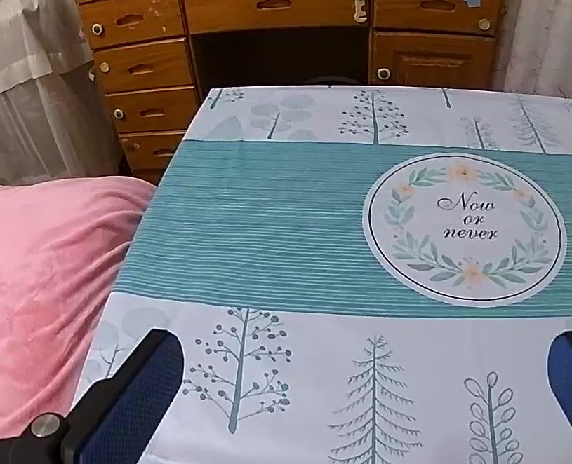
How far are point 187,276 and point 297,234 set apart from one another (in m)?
0.111

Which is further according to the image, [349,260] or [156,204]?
[156,204]

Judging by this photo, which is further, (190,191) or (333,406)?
(190,191)

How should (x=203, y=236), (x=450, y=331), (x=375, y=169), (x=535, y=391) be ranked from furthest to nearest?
(x=375, y=169) → (x=203, y=236) → (x=450, y=331) → (x=535, y=391)

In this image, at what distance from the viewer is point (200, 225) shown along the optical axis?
0.436 m

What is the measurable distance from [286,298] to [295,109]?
0.298 metres

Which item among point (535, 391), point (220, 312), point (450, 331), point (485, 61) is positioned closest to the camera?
point (535, 391)

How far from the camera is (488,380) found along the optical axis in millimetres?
285

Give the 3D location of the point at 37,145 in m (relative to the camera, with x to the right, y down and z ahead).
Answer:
(-0.878, -0.282, 1.309)

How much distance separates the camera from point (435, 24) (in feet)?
3.180

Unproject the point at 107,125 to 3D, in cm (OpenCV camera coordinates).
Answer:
(-64.6, -36.4, 141.3)

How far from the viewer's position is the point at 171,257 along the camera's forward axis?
411mm

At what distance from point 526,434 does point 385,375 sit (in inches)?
4.58

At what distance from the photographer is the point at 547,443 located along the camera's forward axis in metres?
0.242

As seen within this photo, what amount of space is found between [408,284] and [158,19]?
105.5 centimetres

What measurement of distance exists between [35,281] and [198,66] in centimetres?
84.1

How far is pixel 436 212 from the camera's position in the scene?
1.338 ft

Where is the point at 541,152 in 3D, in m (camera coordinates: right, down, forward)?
(0.307, -0.096, 0.453)

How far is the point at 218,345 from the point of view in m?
0.341

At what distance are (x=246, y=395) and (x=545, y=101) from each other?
1.837 ft

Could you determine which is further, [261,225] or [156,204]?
[156,204]

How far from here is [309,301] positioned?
35.9 centimetres

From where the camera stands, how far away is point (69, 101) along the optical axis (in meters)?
1.225
